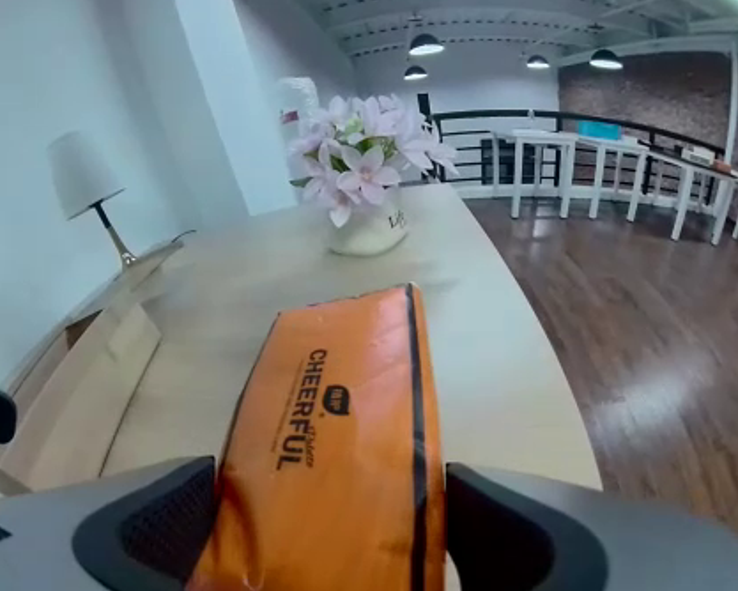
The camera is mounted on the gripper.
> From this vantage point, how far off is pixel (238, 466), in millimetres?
Approximately 66 millimetres.
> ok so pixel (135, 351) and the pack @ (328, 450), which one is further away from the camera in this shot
Pixel (135, 351) is the farther one.
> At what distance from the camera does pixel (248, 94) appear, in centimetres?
The depth is 108.3 centimetres.
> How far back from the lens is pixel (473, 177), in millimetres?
I'd estimate 3096 millimetres.
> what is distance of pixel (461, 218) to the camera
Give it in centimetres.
Approximately 42.9 centimetres.
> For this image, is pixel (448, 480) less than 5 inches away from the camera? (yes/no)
yes
